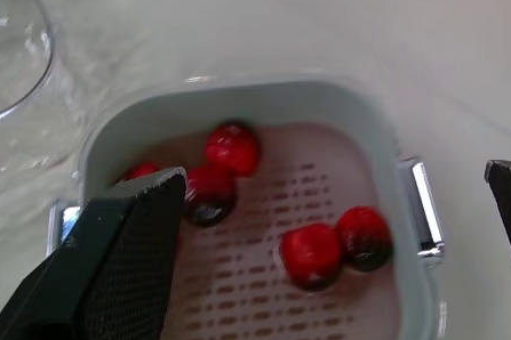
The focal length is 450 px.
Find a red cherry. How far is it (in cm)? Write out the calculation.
Position in the image: (310, 250)
Edges: (302, 227), (323, 288)
Span in pixels = sqrt((323 - 302)**2 + (288 - 227)**2) = 65 px
True span ~ 3.0 cm
Distance from the camera = focal length * true span / span in pixels = 450 * 3.0 / 65 = 20.8 cm
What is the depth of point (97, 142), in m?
0.205
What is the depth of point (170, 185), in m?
0.091
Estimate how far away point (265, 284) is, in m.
0.234
